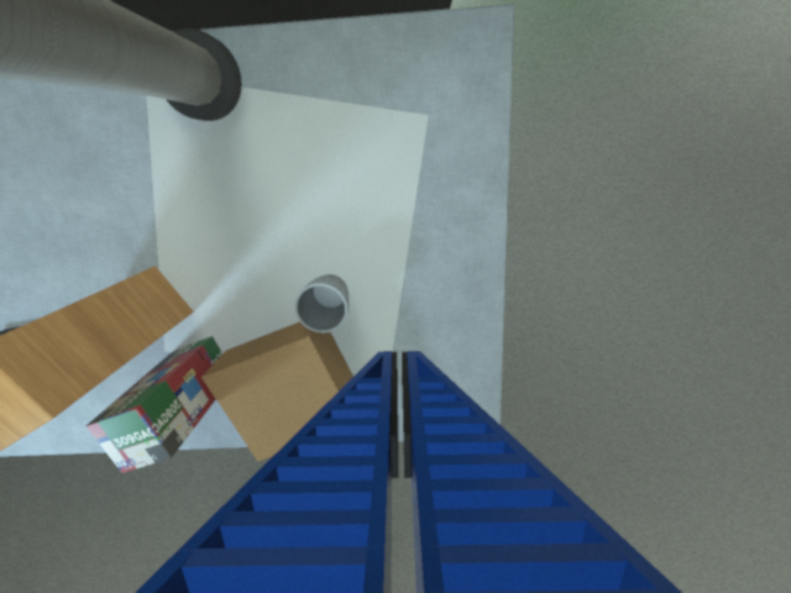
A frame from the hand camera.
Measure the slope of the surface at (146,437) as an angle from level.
0°
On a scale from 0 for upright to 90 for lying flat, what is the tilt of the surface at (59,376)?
0°
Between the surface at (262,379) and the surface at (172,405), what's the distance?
10 cm
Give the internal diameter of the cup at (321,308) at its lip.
6 cm
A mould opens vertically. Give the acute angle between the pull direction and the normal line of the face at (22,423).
0°
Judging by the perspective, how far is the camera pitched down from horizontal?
70°
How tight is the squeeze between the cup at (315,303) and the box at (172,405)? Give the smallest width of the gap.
15 cm
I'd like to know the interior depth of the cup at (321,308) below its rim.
6 cm
